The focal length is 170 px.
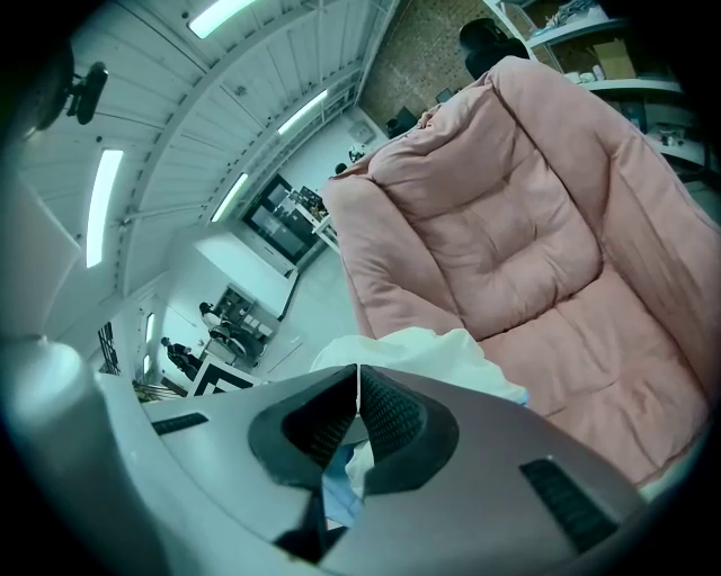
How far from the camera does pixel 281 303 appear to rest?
3.570 metres

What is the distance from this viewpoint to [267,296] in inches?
132.34

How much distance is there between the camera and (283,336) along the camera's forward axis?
281.2 centimetres

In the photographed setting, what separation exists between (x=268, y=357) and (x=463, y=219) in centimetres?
332.0

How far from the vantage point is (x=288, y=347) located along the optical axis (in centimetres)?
245.4

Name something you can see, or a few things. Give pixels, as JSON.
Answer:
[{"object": "cloth", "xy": [428, 348]}, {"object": "seat", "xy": [530, 226]}]

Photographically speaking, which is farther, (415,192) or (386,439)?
(415,192)

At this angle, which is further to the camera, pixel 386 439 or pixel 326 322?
pixel 326 322

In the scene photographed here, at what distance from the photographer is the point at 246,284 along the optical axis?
308.1 cm

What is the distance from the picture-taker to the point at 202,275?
2586 mm

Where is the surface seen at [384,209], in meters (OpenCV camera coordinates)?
(0.049, -0.160, 0.340)

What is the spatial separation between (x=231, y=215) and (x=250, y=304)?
252.8cm

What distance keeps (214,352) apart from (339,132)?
19.173 ft

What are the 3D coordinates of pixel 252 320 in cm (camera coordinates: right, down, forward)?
(-217.6, 69.0, 306.3)

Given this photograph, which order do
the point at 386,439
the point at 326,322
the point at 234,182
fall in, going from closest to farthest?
1. the point at 386,439
2. the point at 326,322
3. the point at 234,182

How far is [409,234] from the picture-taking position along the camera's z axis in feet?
1.100

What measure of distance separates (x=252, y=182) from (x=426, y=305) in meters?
4.823

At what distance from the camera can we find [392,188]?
1.136 feet
